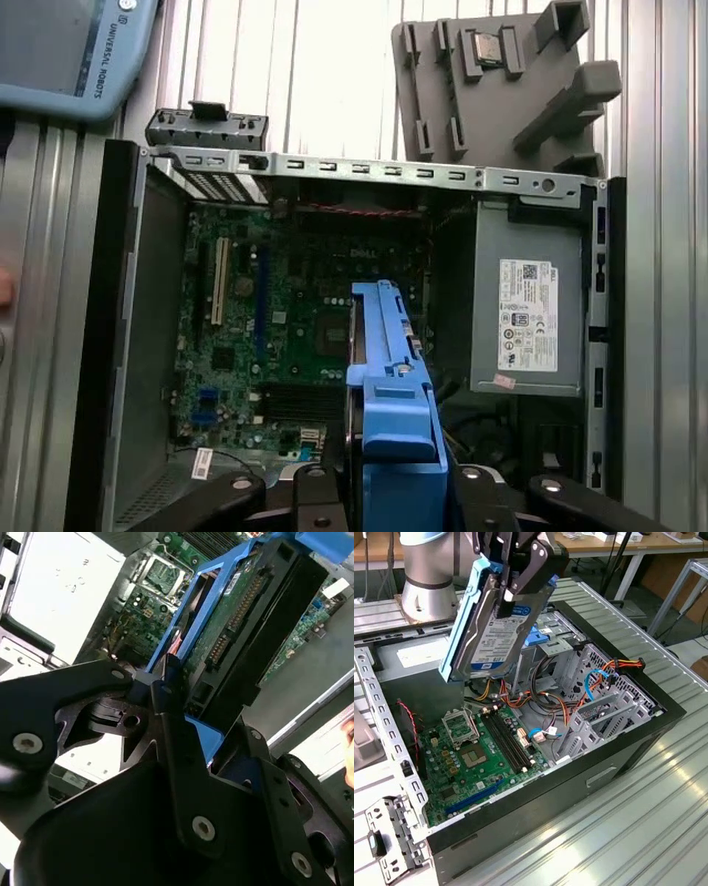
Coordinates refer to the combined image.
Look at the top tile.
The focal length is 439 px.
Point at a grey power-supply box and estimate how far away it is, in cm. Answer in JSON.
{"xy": [526, 310], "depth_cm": 30.7}
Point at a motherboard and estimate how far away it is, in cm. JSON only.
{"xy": [276, 320], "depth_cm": 43.5}
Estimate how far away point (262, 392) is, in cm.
42.2
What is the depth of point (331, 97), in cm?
47.8
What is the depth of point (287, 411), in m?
0.43
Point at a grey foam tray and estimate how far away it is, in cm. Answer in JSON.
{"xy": [499, 77], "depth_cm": 48.0}
